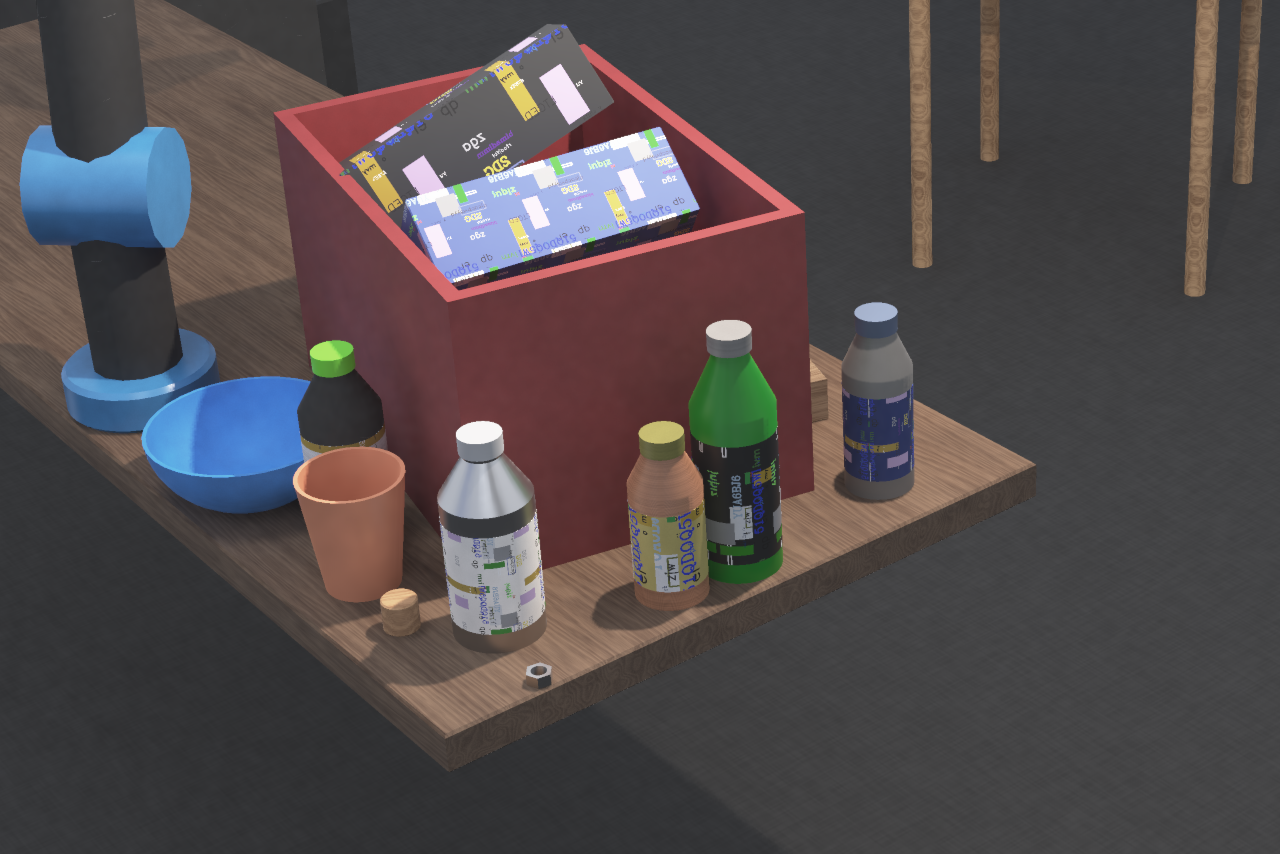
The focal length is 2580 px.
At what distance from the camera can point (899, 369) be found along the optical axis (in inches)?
70.91

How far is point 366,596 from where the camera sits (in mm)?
1767

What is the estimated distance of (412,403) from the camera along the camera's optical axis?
1.814 meters

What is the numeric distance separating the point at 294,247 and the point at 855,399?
488 millimetres

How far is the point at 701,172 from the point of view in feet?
6.144

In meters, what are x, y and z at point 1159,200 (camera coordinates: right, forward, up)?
(0.756, 3.753, 0.329)

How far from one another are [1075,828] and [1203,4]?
1242 millimetres

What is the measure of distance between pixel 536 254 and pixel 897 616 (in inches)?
46.26

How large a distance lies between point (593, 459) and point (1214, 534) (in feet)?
4.514

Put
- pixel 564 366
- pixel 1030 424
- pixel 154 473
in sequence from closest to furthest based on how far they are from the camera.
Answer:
pixel 564 366 → pixel 154 473 → pixel 1030 424

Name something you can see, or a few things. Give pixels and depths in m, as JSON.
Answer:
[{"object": "cup", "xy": [355, 519], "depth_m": 1.726}]

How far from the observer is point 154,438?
1902 millimetres

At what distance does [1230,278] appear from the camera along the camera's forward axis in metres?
3.519

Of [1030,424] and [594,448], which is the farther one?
[1030,424]

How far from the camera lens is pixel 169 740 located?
2731 millimetres

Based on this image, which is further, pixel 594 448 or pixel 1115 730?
pixel 1115 730

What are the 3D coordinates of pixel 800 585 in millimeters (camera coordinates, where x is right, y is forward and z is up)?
(110, 1773, -109)

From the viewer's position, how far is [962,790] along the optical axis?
8.433 ft
